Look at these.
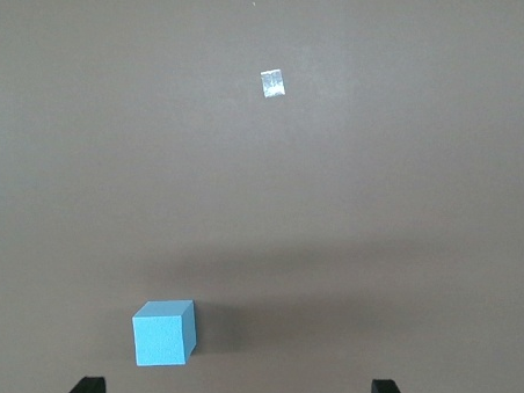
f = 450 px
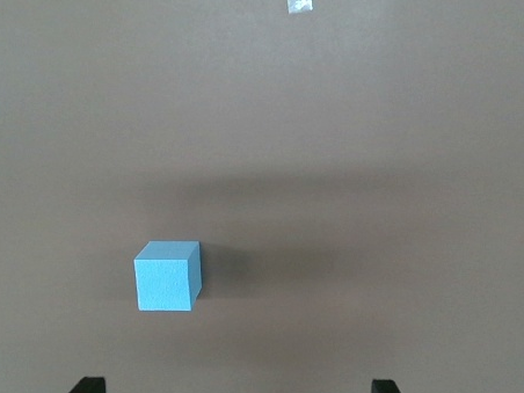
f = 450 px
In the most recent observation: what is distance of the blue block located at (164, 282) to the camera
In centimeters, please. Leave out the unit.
47.9
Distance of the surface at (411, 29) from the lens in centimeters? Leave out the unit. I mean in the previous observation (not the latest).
52.5
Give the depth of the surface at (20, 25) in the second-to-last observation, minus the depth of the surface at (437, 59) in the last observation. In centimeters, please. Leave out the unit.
8.7
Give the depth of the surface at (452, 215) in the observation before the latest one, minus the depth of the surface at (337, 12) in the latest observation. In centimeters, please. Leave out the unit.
8.2
